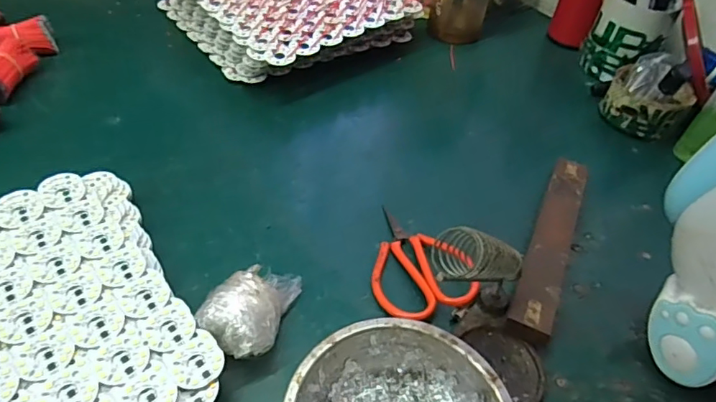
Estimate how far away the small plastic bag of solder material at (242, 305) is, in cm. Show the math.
Endpoints: (271, 273), (228, 355)
Actual size ≈ 6.2 cm
Apparent size = √((271 − 228)² + (355 − 273)²) = 93 px
Focal length ≈ 510 px
Distance from the camera = focal length × actual size ÷ apparent size = 510 × 6.2 ÷ 93 = 34.0 cm
